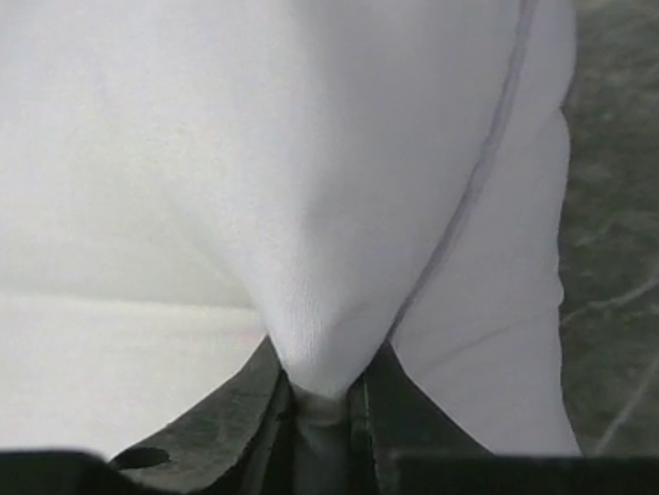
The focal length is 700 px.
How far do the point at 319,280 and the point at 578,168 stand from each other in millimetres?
260

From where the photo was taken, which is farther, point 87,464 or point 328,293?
point 328,293

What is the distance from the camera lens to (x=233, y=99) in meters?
0.158

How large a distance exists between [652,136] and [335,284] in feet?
0.847

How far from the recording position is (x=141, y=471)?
7.1 cm

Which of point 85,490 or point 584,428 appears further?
point 584,428

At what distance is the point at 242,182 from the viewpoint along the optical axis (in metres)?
0.149

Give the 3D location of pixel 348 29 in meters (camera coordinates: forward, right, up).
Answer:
(0.154, 0.004, 0.049)

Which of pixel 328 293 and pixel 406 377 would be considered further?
pixel 328 293

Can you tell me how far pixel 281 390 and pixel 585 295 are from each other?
0.930ft

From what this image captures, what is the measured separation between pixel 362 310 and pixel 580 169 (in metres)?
0.258

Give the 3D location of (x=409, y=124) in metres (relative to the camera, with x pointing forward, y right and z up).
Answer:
(0.153, 0.018, 0.027)

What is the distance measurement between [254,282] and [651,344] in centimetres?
25.8

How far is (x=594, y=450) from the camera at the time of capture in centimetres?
34.4

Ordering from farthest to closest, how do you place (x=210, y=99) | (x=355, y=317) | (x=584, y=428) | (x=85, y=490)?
(x=584, y=428) → (x=210, y=99) → (x=355, y=317) → (x=85, y=490)

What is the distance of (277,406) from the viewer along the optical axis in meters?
0.093

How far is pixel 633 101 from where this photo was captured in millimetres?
334

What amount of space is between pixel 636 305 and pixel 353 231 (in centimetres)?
24.3

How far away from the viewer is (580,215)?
351 mm

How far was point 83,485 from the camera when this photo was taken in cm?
3.3

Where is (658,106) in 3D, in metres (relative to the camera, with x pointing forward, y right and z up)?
(0.327, 0.159, 0.068)

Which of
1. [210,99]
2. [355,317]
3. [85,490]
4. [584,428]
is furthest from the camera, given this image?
[584,428]

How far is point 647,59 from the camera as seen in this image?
33.0cm
